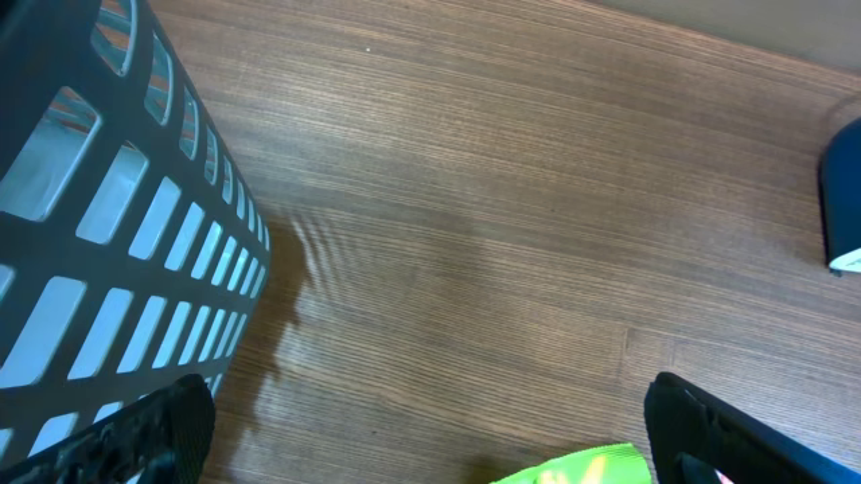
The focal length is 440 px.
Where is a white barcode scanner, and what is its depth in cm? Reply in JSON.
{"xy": [841, 160], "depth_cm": 34.0}
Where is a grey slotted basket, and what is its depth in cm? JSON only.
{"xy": [109, 123], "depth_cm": 10.6}
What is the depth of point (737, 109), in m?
0.381
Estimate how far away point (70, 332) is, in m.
0.113
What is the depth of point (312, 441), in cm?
29.7
